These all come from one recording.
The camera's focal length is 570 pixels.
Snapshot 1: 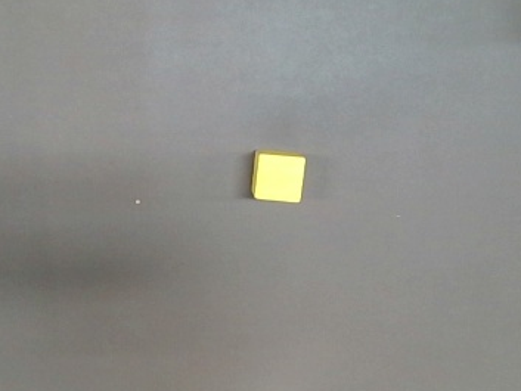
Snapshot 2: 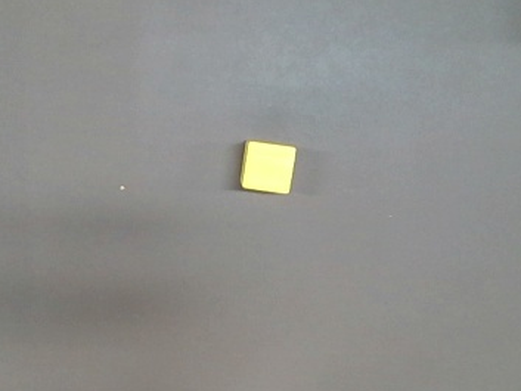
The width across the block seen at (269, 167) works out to 5.7cm.
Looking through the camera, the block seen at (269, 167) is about 59.3cm away.
